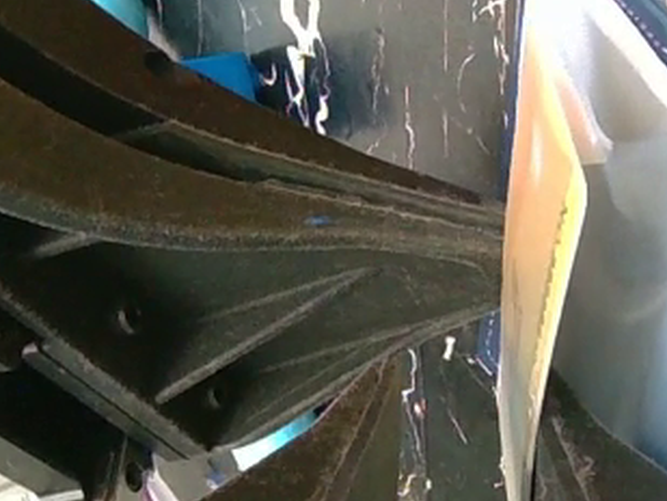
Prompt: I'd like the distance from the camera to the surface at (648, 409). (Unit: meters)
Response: Roughly 0.115 m

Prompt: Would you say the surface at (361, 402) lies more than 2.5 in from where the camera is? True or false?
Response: True

